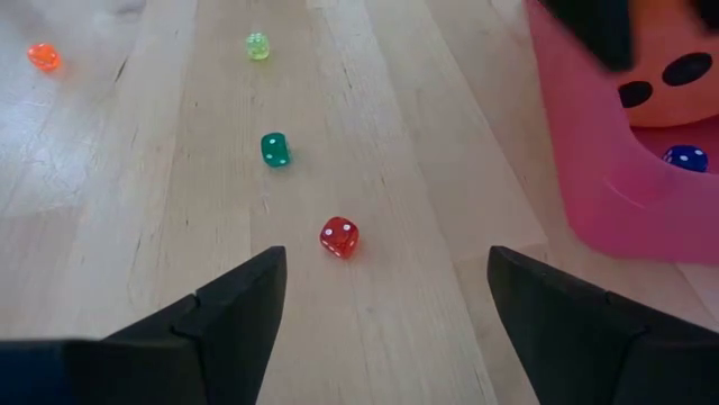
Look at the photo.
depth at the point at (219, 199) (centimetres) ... 19.5
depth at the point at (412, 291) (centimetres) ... 15.9
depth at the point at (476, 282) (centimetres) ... 15.9
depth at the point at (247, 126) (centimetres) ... 22.5
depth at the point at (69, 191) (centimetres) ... 20.7
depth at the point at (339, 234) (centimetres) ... 16.7
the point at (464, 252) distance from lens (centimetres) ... 16.8
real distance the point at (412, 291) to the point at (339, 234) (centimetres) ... 4.1
